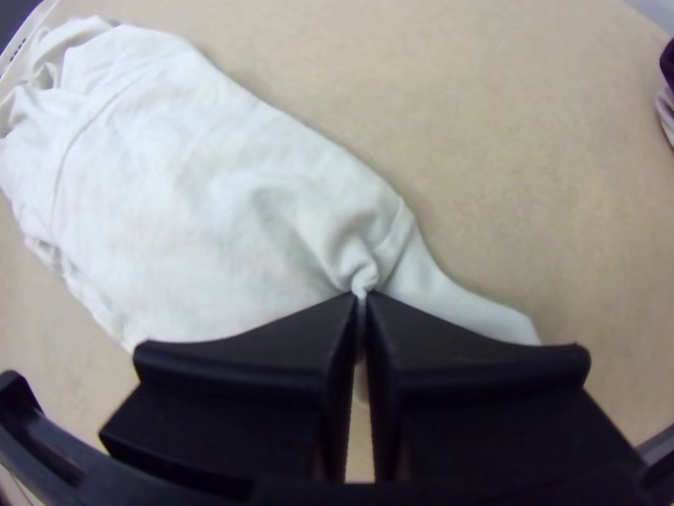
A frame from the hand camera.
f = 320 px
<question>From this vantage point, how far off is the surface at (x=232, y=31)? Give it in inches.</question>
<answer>approx. 6 inches</answer>
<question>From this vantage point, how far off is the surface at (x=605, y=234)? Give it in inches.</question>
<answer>approx. 4 inches</answer>
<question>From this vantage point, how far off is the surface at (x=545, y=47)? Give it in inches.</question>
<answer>approx. 5 inches</answer>
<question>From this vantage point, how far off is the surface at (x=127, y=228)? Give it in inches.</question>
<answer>approx. 6 inches</answer>
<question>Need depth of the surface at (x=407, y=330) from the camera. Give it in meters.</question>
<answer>approx. 0.06 meters</answer>
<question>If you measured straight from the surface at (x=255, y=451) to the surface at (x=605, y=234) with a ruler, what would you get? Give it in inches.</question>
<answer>approx. 6 inches</answer>
